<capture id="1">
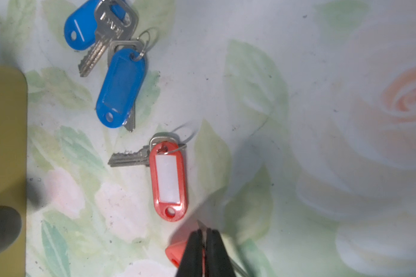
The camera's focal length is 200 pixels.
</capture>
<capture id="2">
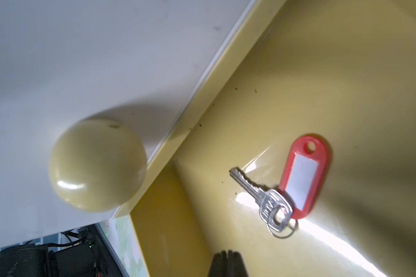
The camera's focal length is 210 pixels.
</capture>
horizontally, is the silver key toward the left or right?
Right.
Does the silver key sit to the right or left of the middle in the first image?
Left.
